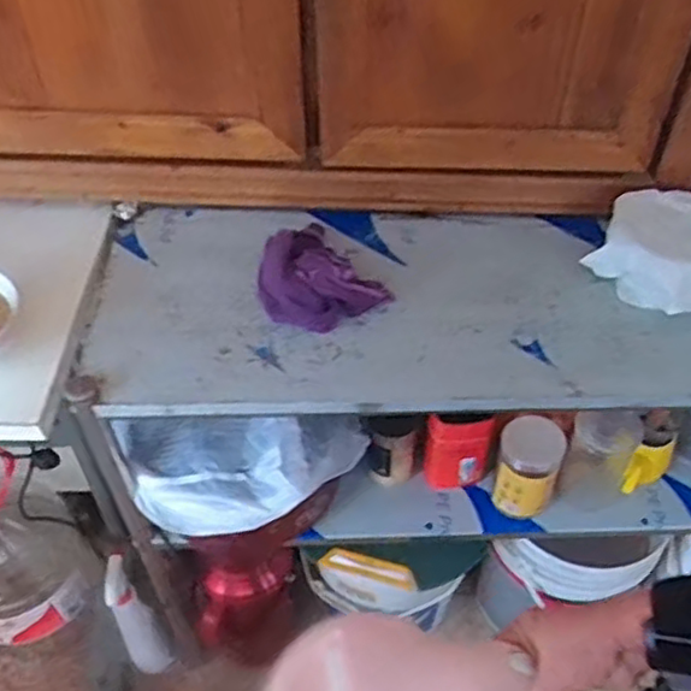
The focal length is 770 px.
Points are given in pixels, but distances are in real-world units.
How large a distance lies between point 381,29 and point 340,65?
61 millimetres

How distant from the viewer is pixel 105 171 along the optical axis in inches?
40.04

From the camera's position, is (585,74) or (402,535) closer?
(585,74)

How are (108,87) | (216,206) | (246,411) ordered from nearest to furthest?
(246,411) < (108,87) < (216,206)

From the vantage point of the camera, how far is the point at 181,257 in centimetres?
99.3

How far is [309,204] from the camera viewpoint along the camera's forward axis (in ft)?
3.42

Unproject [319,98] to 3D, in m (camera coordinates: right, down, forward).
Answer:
(-0.027, -0.282, 0.936)

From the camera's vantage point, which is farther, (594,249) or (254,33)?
(594,249)

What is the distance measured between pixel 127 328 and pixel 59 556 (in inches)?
23.36

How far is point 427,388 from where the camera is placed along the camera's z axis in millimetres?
845

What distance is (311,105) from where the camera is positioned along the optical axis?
94.5cm

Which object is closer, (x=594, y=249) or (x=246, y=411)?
(x=246, y=411)

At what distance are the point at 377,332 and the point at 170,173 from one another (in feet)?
1.10

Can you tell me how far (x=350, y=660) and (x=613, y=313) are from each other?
61.3 cm

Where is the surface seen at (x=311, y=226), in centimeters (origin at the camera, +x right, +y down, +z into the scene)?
(-4.2, -14.9, 102.3)

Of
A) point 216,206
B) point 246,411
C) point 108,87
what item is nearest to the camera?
point 246,411

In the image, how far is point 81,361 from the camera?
0.86m

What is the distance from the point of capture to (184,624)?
50.16 inches

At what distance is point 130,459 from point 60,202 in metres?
0.35

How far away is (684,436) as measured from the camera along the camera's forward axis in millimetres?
1098

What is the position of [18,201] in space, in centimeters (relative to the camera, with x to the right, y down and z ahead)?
(-41.2, -17.8, 105.2)

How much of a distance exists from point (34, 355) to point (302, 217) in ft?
1.20

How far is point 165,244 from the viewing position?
3.293 feet
